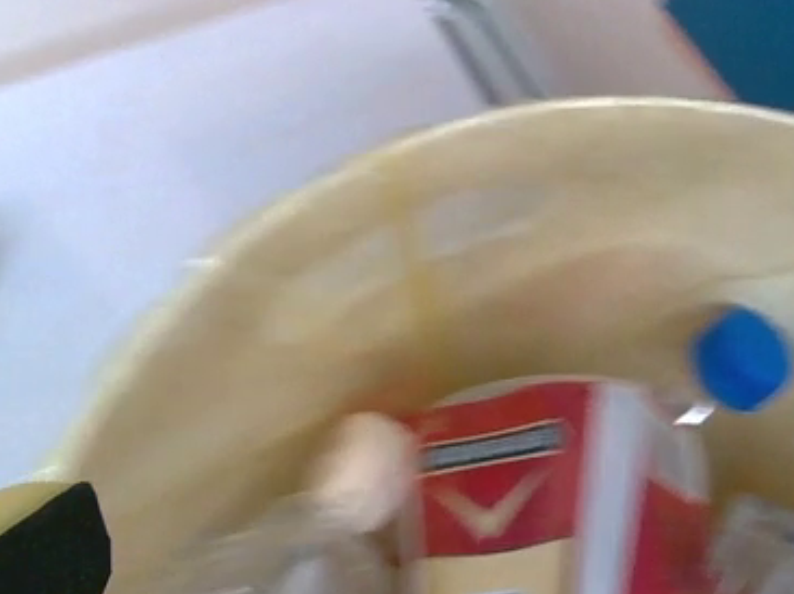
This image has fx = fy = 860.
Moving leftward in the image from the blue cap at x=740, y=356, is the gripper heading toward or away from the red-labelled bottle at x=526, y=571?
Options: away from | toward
toward
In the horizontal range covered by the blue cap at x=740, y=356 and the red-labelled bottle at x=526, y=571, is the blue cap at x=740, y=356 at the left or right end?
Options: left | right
right
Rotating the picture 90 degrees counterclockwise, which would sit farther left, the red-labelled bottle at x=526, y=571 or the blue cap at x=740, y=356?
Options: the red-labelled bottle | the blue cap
the blue cap
